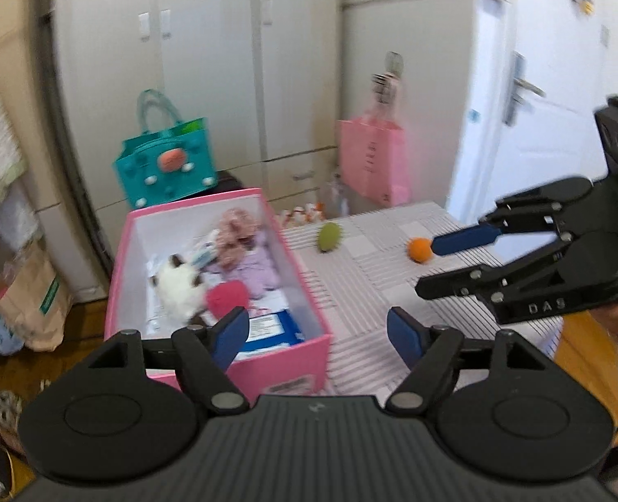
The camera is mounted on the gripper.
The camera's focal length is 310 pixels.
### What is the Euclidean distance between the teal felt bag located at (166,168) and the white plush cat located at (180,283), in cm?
About 58 cm, straight-line.

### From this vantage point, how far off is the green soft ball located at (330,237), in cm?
The depth is 51 cm.

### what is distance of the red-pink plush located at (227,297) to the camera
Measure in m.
Approximately 0.38 m.

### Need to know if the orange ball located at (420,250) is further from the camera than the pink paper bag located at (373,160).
no

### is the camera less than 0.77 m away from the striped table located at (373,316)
yes

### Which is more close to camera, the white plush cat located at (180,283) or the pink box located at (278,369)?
The nearer one is the pink box.

